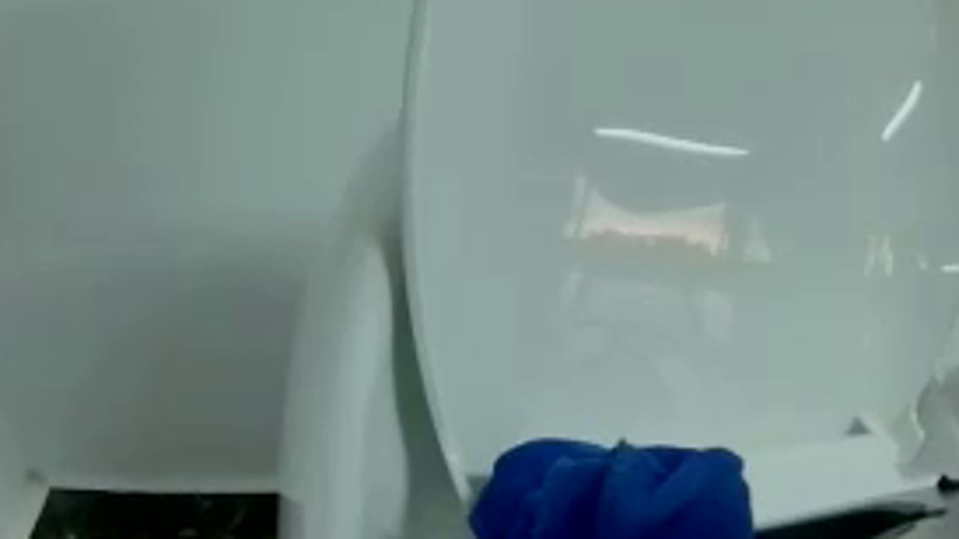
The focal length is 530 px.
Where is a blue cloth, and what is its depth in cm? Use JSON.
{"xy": [610, 502], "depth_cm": 14.5}
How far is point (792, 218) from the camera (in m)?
0.25
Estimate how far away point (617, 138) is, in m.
0.20
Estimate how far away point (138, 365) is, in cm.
48.6
